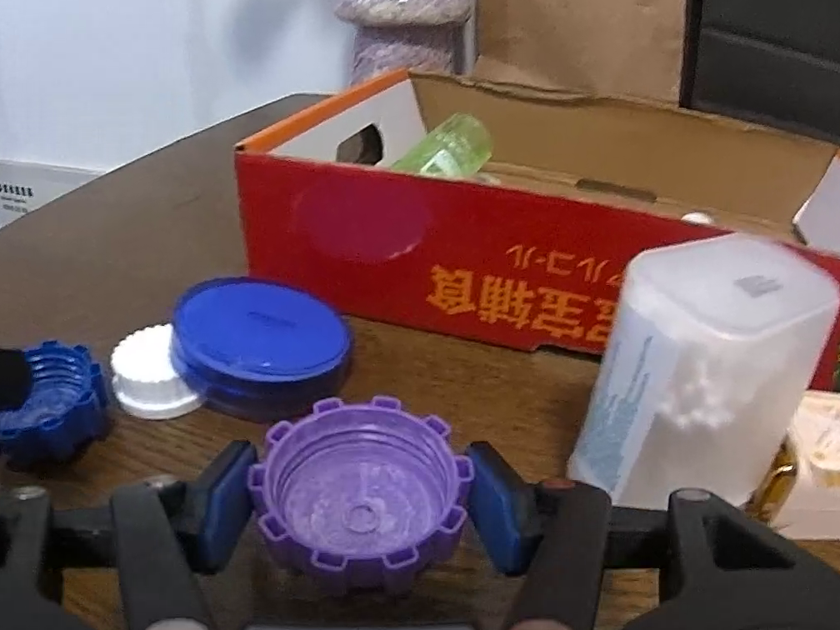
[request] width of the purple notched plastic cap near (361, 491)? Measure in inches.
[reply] 1.8 inches.
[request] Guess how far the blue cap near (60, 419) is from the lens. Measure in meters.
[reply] 0.180 meters.
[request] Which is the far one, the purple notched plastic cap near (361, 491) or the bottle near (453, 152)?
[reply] The bottle.
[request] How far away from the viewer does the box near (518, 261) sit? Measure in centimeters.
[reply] 22.4 centimeters.
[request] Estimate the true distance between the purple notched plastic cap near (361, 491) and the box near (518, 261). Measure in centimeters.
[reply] 12.1 centimeters.
